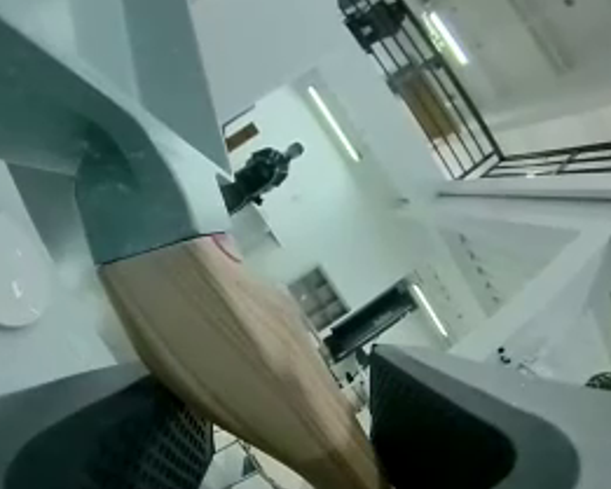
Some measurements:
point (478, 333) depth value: 1.71 metres
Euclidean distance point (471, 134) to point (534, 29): 2.67 metres
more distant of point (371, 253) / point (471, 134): point (371, 253)
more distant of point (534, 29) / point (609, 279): point (534, 29)
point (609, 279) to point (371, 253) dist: 3.66 metres
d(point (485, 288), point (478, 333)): 2.86 metres
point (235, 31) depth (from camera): 2.09 metres
